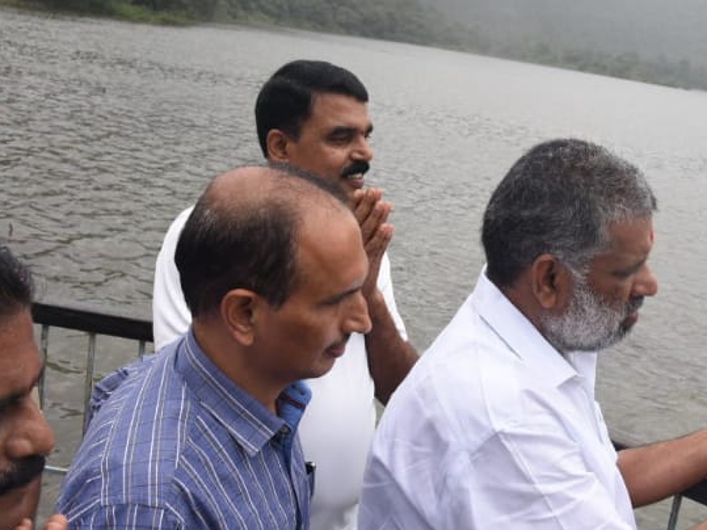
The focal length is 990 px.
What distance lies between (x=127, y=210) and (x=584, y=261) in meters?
17.8

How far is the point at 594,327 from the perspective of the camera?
7.28ft

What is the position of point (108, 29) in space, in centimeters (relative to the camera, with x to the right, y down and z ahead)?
(-1464, -1423, 6195)

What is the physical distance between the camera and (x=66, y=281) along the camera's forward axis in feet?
48.4

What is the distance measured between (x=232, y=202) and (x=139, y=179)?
20.6m

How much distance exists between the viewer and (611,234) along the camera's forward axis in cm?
220

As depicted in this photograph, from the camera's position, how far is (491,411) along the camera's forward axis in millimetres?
2009

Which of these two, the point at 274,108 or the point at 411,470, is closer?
the point at 411,470

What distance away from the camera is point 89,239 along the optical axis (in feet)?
55.7

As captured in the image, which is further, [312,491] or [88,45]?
[88,45]

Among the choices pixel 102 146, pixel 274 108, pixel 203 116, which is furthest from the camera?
pixel 203 116

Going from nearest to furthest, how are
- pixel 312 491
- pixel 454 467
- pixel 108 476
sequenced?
1. pixel 108 476
2. pixel 454 467
3. pixel 312 491

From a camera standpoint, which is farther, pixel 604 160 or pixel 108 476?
pixel 604 160

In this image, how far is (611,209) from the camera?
2.21 m

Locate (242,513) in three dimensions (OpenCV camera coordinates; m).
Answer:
(-0.19, 0.44, 1.77)

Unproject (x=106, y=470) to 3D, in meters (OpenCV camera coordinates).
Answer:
(-0.40, 0.34, 1.69)

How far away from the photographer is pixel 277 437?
2.01 meters

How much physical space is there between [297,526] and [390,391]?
3.09 feet

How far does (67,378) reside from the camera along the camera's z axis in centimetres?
1160

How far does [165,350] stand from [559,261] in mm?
881

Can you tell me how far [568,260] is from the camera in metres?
2.21

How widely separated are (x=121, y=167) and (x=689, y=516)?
1578cm

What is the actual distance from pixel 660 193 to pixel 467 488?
33461 millimetres
